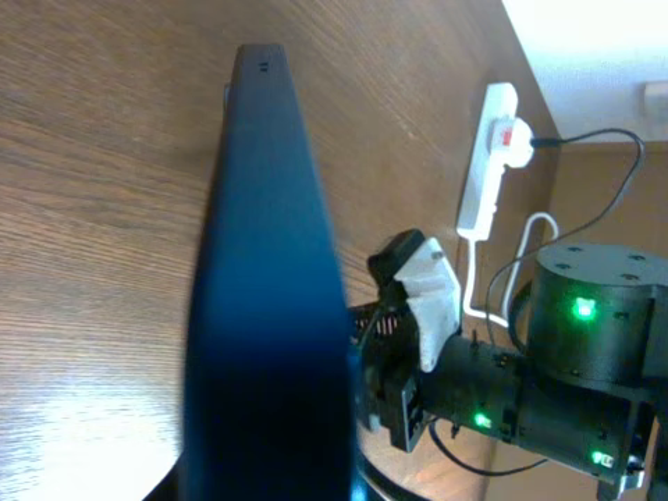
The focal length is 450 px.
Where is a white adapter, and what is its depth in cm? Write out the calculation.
Location: (504, 148)
Edge pixels: (483, 239), (516, 91)
Size in the image = √((516 - 483)² + (239 - 91)²) = 152 px
Actual size ≈ 20.3 cm
Depth = focal length × actual size / size in the image = 450 × 20.3 / 152 = 60.1 cm
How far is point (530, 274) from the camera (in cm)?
87.7
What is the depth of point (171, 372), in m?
0.285
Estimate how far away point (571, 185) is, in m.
0.924
